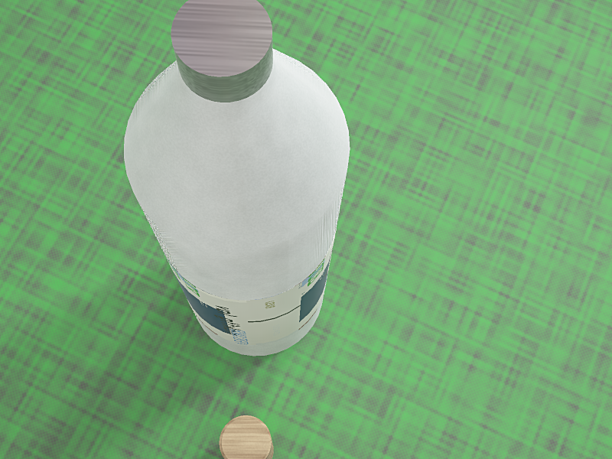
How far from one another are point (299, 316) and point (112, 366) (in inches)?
5.69

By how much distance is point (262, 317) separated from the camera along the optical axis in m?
0.406

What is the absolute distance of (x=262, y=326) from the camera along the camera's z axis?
1.400ft

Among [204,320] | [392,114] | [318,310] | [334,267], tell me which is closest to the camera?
[204,320]

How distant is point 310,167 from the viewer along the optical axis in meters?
0.285

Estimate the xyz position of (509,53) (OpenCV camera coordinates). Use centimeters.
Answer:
(15.2, -13.2, 59.2)

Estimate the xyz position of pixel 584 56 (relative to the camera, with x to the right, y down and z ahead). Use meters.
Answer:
(0.209, -0.130, 0.593)

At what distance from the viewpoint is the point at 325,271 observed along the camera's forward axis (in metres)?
0.415

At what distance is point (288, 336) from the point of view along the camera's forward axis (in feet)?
1.580

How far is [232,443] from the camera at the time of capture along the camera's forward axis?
16.44 inches

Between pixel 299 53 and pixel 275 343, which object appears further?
pixel 299 53

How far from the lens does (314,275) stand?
1.261 ft

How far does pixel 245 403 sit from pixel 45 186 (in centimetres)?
20.5

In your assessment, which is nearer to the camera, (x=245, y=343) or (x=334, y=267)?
(x=245, y=343)

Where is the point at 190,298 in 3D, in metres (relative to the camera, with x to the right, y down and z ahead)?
(-0.062, 0.037, 0.425)

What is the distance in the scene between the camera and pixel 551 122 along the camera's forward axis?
1.884 feet

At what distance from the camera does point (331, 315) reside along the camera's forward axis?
525mm

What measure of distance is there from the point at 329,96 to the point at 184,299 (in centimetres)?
25.7

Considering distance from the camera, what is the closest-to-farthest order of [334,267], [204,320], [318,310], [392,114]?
[204,320]
[318,310]
[334,267]
[392,114]

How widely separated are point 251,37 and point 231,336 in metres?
0.260

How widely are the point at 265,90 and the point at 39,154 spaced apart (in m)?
0.352

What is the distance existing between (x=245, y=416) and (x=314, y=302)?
2.90 inches

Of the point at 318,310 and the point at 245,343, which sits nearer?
the point at 245,343
